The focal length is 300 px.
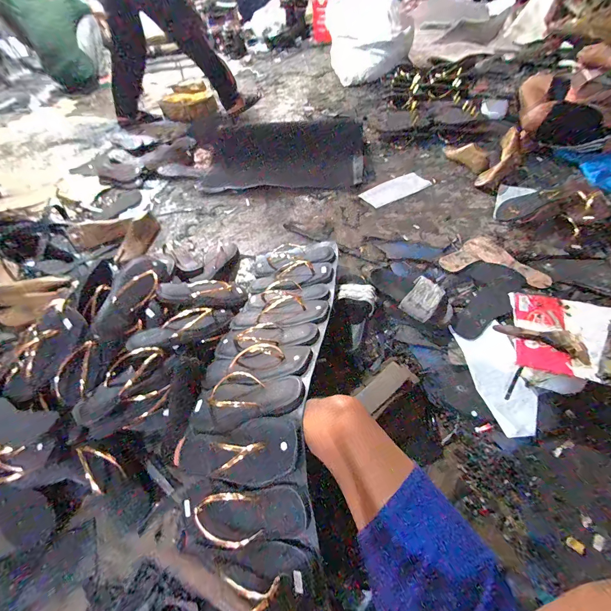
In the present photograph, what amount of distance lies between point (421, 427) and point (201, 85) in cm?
234.6

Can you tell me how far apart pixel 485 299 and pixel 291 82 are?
220.1 centimetres

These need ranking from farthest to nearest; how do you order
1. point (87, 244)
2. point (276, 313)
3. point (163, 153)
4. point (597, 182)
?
point (163, 153) > point (597, 182) > point (87, 244) > point (276, 313)

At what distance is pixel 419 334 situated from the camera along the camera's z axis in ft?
2.56

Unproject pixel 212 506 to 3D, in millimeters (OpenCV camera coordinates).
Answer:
(-149, 322, 480)

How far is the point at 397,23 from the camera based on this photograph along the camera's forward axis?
1.90 m

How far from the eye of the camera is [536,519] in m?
0.54

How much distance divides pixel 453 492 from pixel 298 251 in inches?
28.18

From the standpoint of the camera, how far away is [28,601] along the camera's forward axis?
1.718 feet

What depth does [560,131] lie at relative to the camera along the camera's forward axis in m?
1.19

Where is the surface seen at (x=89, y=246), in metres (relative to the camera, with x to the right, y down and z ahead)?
(-0.766, -0.211, 1.067)

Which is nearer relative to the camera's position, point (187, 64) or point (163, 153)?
point (163, 153)

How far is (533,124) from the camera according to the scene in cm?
123.8

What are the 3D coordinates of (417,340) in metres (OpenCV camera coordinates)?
(0.286, 0.089, 0.770)

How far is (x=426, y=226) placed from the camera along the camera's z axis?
1.05 meters

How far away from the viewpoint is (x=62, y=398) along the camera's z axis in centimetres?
61.0

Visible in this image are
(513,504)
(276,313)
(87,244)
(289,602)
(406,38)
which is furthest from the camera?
(406,38)

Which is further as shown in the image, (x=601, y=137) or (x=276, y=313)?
(x=601, y=137)

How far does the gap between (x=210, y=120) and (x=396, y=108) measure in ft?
3.52

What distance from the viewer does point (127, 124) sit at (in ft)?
5.86

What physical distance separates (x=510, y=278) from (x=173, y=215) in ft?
4.08

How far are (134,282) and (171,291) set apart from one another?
0.09 meters

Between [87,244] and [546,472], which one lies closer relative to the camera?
[546,472]
